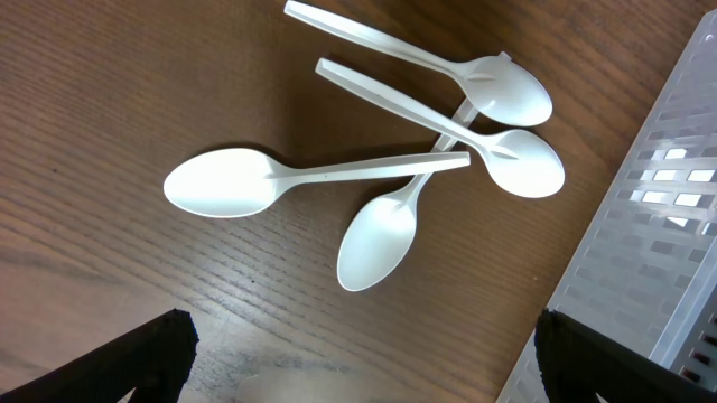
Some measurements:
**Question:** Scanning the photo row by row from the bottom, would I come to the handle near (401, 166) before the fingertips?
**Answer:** No.

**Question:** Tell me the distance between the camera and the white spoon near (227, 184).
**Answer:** Roughly 0.197m.

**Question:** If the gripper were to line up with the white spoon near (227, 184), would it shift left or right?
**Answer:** Left.

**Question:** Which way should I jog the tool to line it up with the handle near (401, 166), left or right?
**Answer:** Right.

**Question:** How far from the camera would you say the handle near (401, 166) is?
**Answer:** Roughly 0.207m.

